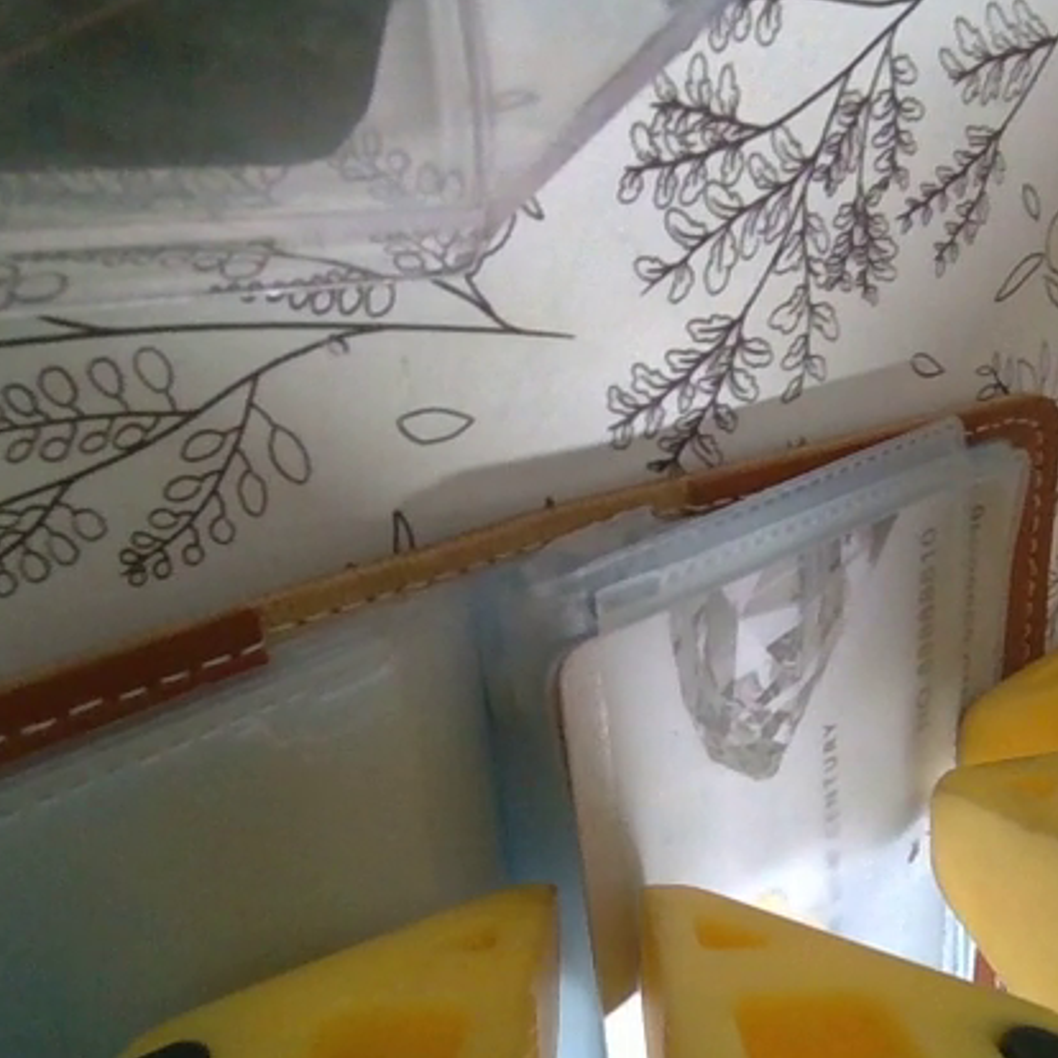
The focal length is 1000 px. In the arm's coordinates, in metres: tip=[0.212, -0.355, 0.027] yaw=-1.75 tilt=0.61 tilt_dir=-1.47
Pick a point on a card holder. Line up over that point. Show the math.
Card holder: at (19, 875)
Spot straight below the gripper: (605, 928)
Gap right in the image: about -0.046 m
Gap up in the image: about 0.021 m
Image right, in the arm's axes = (cos(yaw), sin(yaw)) = (cos(-1.75), sin(-1.75)) = (-0.178, -0.984)
Image up, in the arm's axes = (-sin(yaw), cos(yaw)) = (0.984, -0.178)
Move = gap right * image right + gap up * image up = -0.046 * (-0.178, -0.984) + 0.021 * (0.984, -0.178) = (0.029, 0.042) m
New position = tip + move = (0.212, -0.355) + (0.029, 0.042) = (0.241, -0.313) m
Distance to move = sqrt(0.029^2 + 0.042^2) = 0.051 m
Lined up already (within 0.02 m)? 0.051 >= 0.02, so no
